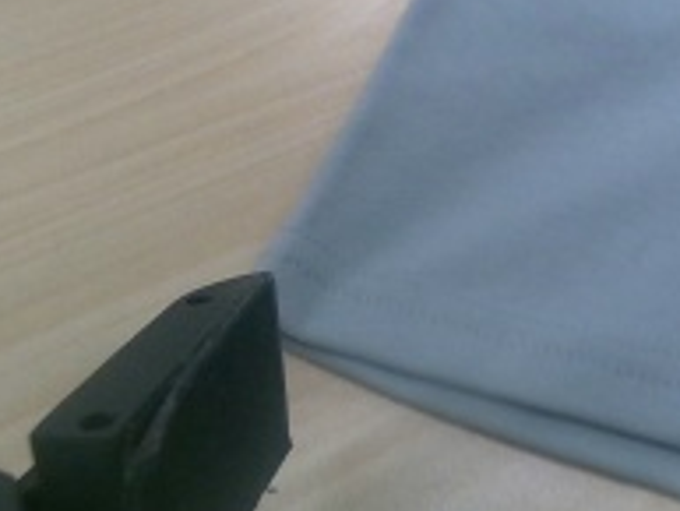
Tell me how far into the scene the sleeve hem seen at (576, 417) sits, measured from the camera.
[A] 18.6 centimetres
[B] 12.6 centimetres
[B]
If I'm looking through this camera, how far away is point (671, 89)?
[A] 32.1 centimetres
[B] 16.0 centimetres
[C] 64.5 centimetres
[B]
Tell me the distance between point (244, 280) and point (551, 181).
[A] 18.1 centimetres
[B] 12.0 centimetres
[C] 7.9 centimetres
[D] 27.3 centimetres
[C]
